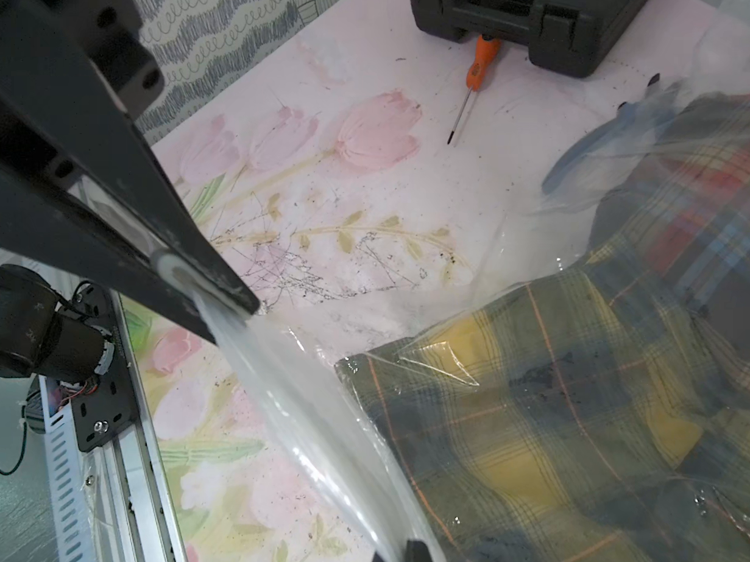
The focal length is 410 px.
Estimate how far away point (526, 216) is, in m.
0.389
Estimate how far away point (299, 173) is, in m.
0.495
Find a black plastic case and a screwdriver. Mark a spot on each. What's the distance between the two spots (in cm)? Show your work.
Black plastic case: pixel (569, 17), depth ≈ 37.6 cm
Screwdriver: pixel (488, 45), depth ≈ 44.7 cm
Gap across the image ≈ 6.3 cm
Depth gap = 44.7 − 37.6 = 7.1 cm
Total distance = √(gap across the image² + depth gap²) = √(6.3² + 7.1²) = 9.5 cm
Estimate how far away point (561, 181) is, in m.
0.390
